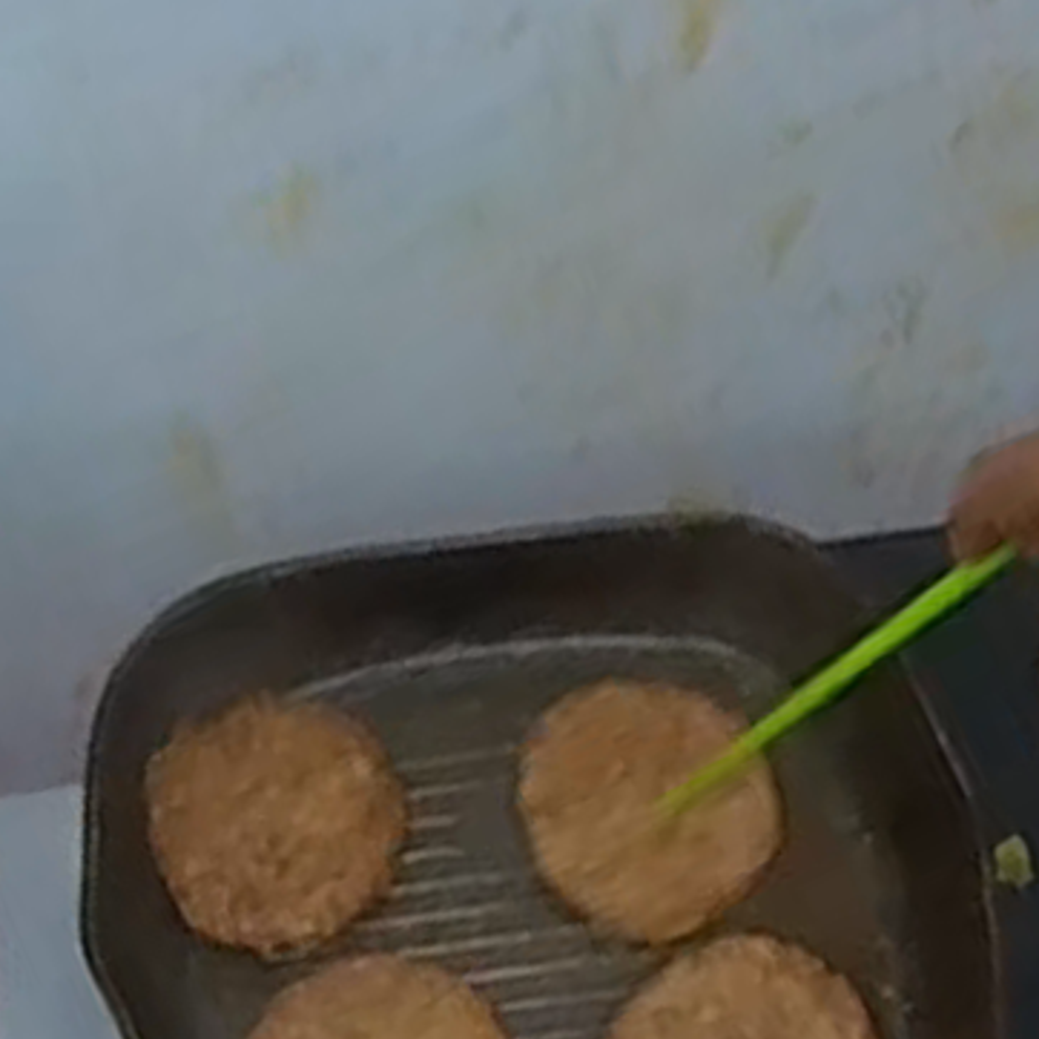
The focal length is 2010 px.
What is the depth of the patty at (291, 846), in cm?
59.2
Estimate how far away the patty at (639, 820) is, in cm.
59.6
